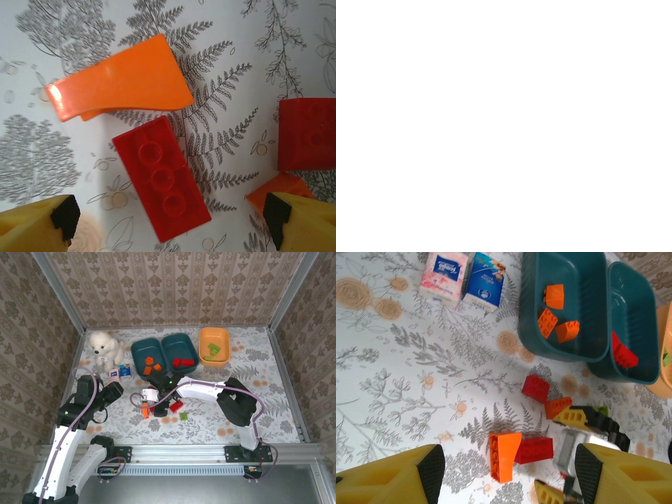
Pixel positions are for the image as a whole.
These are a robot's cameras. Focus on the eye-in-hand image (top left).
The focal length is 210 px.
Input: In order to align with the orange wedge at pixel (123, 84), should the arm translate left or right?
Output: left
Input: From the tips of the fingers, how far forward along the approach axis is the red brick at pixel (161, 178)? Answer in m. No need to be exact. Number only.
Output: 0.02
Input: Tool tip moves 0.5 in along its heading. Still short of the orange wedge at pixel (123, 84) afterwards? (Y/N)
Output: Y.
